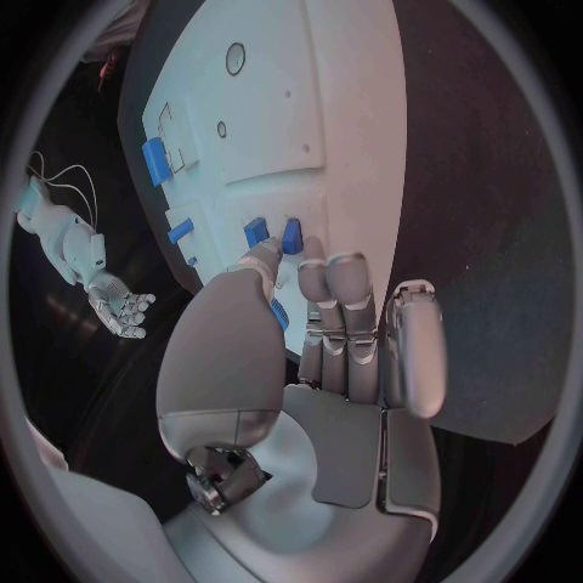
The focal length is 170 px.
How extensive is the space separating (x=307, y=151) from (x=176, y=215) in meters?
0.253

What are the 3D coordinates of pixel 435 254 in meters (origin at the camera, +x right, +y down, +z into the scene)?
(0.102, -0.022, 0.091)

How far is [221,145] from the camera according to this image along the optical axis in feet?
0.390

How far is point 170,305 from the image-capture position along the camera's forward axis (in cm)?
60.4

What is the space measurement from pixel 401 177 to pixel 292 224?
0.265ft

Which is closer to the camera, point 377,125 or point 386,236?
point 377,125

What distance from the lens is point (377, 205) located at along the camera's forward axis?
9.4cm

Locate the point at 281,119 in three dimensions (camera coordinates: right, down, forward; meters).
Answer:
(-0.008, -0.093, 0.086)

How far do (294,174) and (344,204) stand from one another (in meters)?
0.041

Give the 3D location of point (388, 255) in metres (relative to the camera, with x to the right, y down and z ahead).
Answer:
(0.070, -0.022, 0.108)

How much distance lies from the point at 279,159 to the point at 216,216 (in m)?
0.121

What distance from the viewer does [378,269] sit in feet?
0.386

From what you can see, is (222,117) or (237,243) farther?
(237,243)

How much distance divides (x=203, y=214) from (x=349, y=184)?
0.191m

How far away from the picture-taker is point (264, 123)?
92mm

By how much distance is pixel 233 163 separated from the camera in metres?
0.123

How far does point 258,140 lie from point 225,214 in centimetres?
9.0

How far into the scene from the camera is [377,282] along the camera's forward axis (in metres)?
0.124

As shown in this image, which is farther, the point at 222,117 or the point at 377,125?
the point at 222,117

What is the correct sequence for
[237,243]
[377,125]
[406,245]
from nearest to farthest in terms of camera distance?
[377,125], [406,245], [237,243]

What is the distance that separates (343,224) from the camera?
11.3 cm

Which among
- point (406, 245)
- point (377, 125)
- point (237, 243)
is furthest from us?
point (237, 243)

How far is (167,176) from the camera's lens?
186 millimetres
